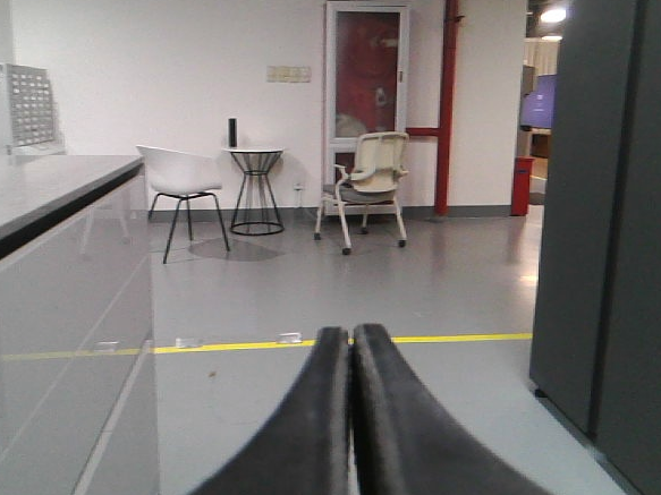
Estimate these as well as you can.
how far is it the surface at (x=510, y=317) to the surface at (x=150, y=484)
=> Approx. 2.01 m.
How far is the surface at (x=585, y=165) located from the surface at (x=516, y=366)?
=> Approx. 0.98 m.
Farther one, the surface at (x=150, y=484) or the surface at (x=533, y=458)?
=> The surface at (x=533, y=458).
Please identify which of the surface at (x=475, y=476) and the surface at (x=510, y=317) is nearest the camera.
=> The surface at (x=475, y=476).
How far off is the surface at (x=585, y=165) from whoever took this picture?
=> Approx. 1.72 m.
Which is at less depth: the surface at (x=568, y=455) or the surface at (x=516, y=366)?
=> The surface at (x=568, y=455).
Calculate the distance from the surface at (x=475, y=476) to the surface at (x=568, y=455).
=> Approx. 1.96 m.
